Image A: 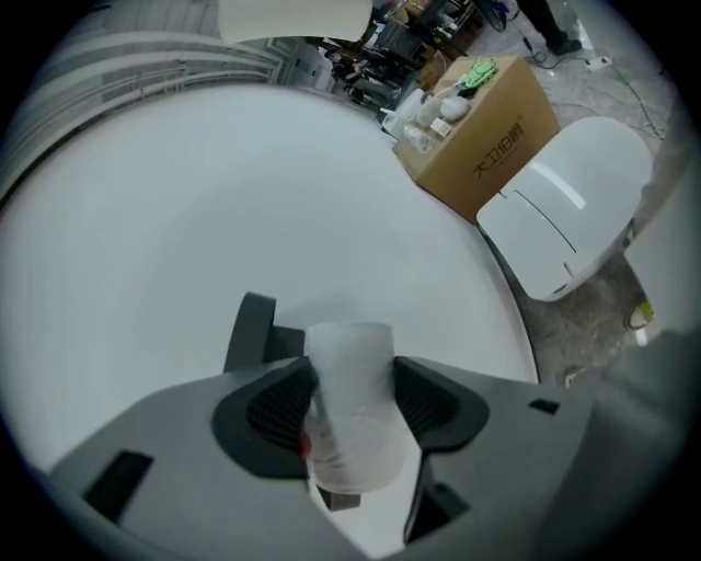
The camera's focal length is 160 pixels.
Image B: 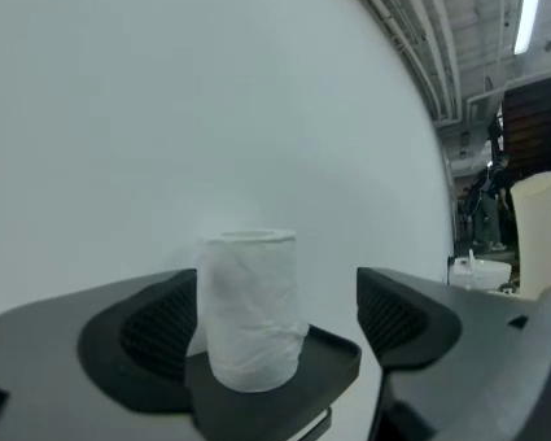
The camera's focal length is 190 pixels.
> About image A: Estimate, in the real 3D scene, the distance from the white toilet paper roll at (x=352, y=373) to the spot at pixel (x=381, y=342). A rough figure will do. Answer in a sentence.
distance from the white toilet paper roll at (x=352, y=373) to the spot at pixel (x=381, y=342) is roughly 1 inch
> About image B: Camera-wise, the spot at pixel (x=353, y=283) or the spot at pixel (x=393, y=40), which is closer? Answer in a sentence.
From the camera's viewpoint, the closer of the spot at pixel (x=353, y=283) and the spot at pixel (x=393, y=40) is the spot at pixel (x=353, y=283).
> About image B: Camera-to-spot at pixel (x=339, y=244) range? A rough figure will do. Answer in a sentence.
Measured from the camera, the spot at pixel (x=339, y=244) is 10 inches away.
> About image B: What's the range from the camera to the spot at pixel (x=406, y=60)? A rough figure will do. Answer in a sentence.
The camera is separated from the spot at pixel (x=406, y=60) by 50 inches.
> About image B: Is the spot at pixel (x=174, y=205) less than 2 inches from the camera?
no
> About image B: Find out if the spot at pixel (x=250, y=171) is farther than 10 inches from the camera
no
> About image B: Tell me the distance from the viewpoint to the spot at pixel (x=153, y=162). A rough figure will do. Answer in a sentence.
The spot at pixel (x=153, y=162) has a depth from the camera of 4 inches.
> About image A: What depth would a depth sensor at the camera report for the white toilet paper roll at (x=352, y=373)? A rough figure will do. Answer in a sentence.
The white toilet paper roll at (x=352, y=373) sits 3 inches from the camera.
